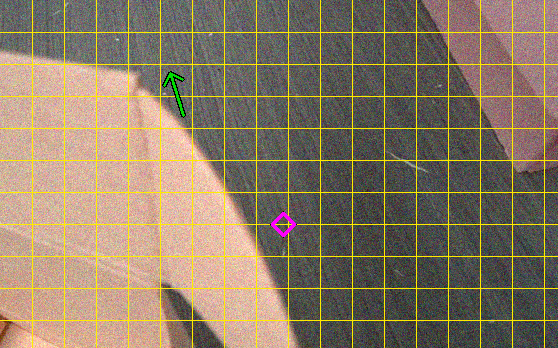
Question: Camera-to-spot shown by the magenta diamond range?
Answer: 26.2 cm

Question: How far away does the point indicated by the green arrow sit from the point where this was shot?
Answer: 31.6 cm

